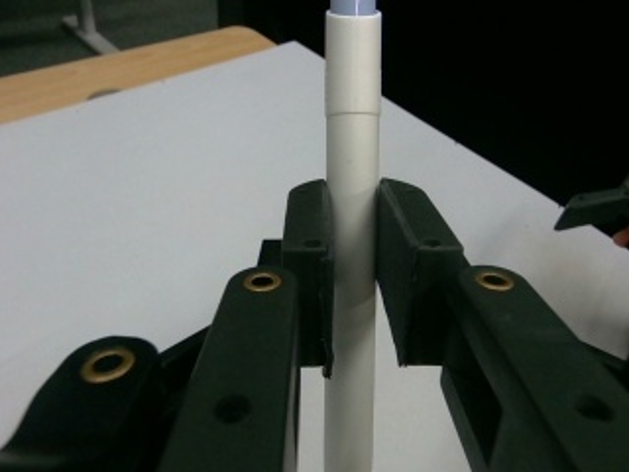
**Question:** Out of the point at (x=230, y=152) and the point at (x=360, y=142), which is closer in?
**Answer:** the point at (x=360, y=142)

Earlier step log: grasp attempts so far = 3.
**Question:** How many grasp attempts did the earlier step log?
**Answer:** The log recorded 3 grasp attempts.

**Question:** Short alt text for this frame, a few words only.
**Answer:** Gripper holding a white marker-like stick

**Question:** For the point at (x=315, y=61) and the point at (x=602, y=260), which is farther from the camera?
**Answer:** the point at (x=315, y=61)

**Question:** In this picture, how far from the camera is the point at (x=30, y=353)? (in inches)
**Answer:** 9.5 in

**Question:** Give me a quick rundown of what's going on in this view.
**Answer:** A dark two-jaw gripper is closed on an upright white cylindrical object with a bluish top end. Behind it is a white tabletop, with a light wood surface at the upper left and a dark area at the upper right. Part of another dark object pokes in from the right edge.

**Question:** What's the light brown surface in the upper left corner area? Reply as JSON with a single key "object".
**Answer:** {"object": "wooden tabletop"}

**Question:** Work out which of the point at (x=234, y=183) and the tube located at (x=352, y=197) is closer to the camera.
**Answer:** the tube located at (x=352, y=197)

